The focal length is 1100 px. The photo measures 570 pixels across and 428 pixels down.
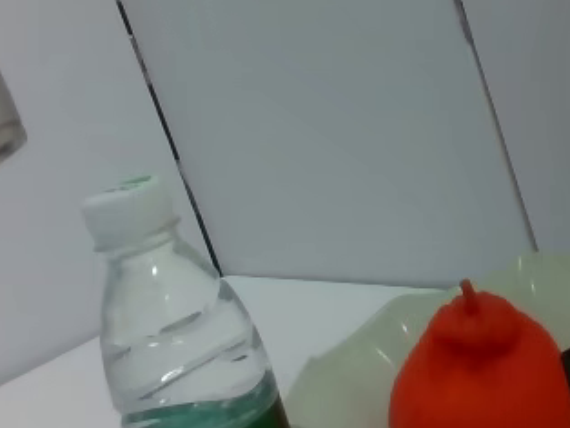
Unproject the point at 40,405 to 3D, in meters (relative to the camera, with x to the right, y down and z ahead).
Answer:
(-0.171, 0.135, 0.816)

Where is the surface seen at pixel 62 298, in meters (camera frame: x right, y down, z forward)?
(-0.182, 0.069, 0.940)

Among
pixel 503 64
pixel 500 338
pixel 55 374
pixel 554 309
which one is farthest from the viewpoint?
pixel 55 374

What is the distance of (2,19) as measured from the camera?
906 millimetres

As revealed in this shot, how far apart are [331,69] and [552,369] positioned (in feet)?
1.118

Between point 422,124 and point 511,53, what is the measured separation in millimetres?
102

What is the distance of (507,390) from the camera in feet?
1.521

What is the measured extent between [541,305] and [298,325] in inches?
10.27

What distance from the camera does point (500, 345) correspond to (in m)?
0.477

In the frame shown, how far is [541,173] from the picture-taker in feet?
2.093

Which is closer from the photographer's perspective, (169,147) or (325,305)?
(325,305)

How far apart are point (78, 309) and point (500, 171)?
0.425m

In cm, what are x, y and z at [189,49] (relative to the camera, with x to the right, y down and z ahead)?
(-7.7, -13.4, 89.9)

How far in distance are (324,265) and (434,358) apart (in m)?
0.388

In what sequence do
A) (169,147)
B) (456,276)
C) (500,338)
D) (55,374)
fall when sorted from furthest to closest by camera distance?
(169,147), (55,374), (456,276), (500,338)

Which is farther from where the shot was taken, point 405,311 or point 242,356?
point 405,311

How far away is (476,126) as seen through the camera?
26.22 inches

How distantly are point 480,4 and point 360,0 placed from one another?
0.347 ft

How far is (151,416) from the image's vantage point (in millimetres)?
416

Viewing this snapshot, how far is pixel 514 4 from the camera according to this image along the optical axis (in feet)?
1.975

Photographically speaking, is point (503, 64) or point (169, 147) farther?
point (169, 147)

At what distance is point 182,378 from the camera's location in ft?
1.353

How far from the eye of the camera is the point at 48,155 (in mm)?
929
